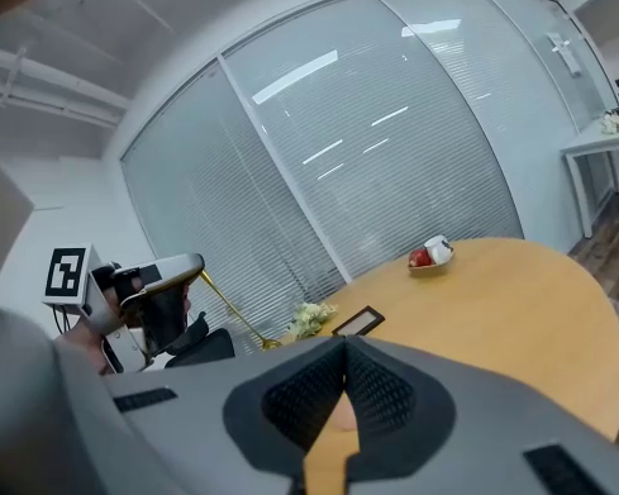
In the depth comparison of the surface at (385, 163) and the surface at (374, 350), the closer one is the surface at (374, 350).
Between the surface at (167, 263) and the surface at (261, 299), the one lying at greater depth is the surface at (261, 299).
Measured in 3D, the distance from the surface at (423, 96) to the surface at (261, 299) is 1.455 m.
